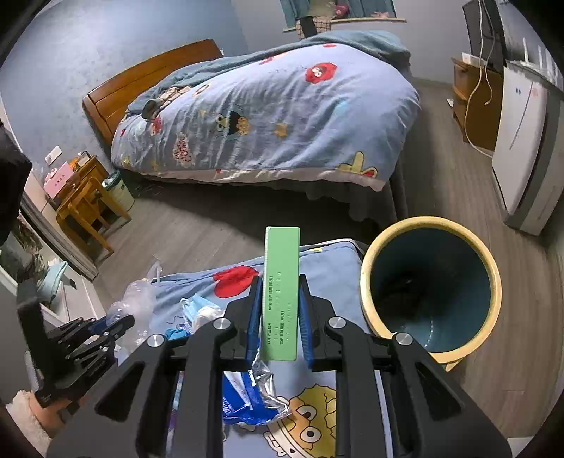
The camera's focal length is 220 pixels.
Operator: Based on this photo, what's the distance between point 389,277 and point 289,88, in millimetres?
Robot: 493
Operator: Point 289,88 is how far from the camera, in millimetres?
Robot: 434
Operator: From where the camera sits, does point 389,277 lie nearer than point 195,149?
Robot: yes
Operator: Looking at this photo, what's the depth of point 359,94, in millimetres?
Robot: 314
Operator: need distance point 359,94 to point 271,219
Answer in millimetres.
Robot: 581
Operator: Is the distance from the camera to point 271,219 smaller than the distance from the camera to point 336,254?
Robot: no
Operator: If I drew a straight line from point 225,328 to point 336,254, how long would it be, in millimetres?
Robot: 323
Operator: Can you tell how far point 225,328 is from the camera, in millimetres?
Robot: 74
